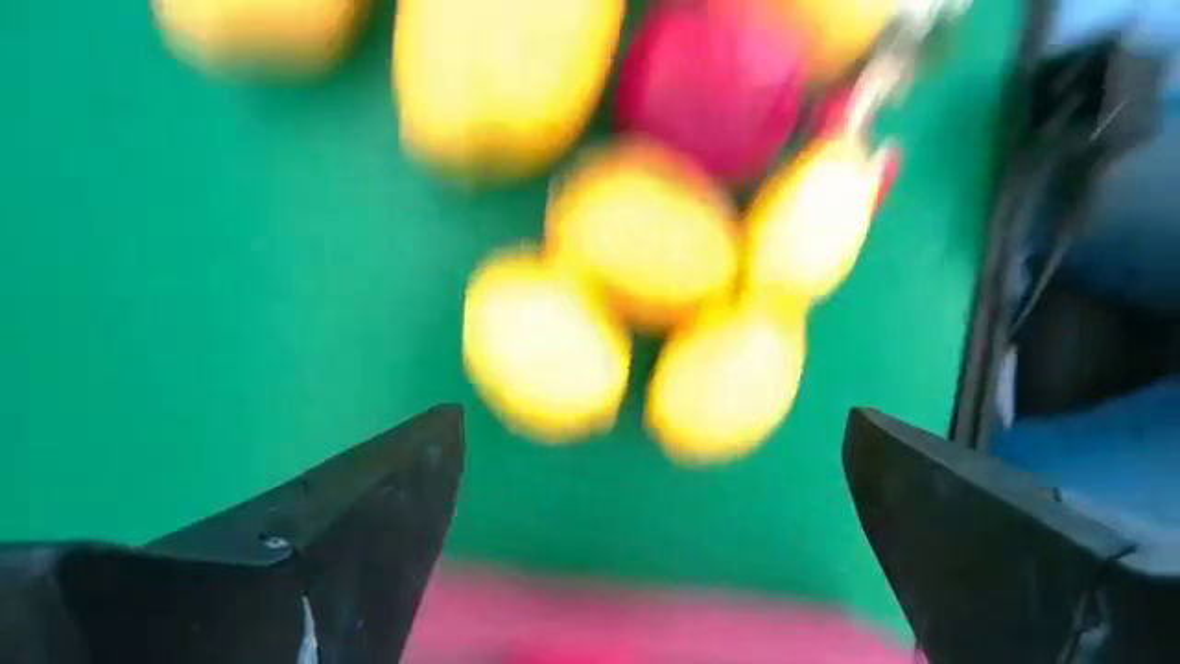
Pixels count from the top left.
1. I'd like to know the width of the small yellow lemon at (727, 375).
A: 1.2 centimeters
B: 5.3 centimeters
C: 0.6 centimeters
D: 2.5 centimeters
B
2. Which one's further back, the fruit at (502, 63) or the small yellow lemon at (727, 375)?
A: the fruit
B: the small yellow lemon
B
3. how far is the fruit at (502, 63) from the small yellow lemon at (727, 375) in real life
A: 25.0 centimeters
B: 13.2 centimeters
B
